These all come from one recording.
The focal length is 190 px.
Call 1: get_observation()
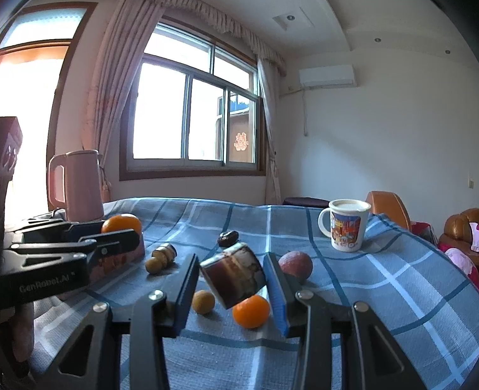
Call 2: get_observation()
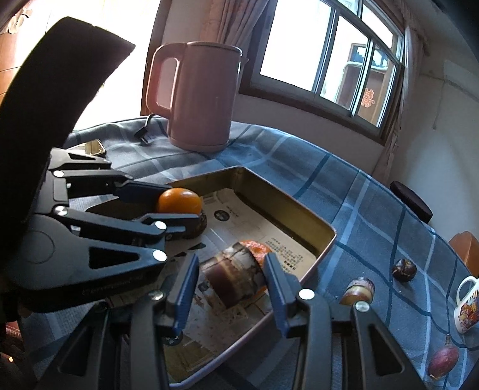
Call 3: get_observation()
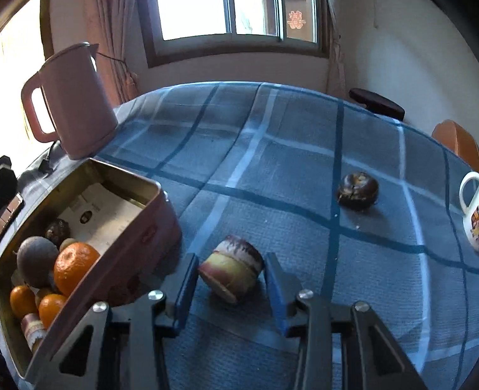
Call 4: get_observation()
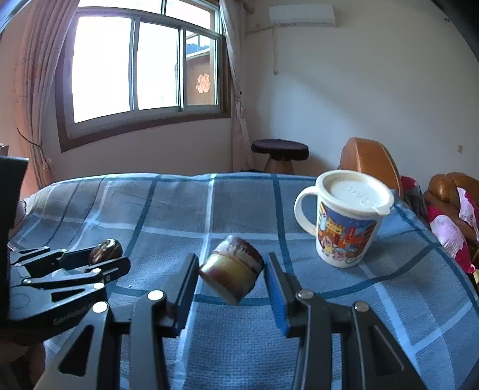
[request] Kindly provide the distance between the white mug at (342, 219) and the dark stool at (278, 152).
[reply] It comes to 1774 mm.
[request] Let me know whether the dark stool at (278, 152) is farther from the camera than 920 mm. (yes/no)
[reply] yes
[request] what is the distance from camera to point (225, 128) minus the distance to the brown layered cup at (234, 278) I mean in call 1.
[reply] Estimated 1938 mm.
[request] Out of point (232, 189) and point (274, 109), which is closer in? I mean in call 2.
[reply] Pretty sure it's point (232, 189).
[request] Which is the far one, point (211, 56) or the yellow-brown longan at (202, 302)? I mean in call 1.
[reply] Point (211, 56) sits farther back.
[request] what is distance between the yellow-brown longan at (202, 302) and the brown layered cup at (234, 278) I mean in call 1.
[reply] Around 109 mm, point to point.
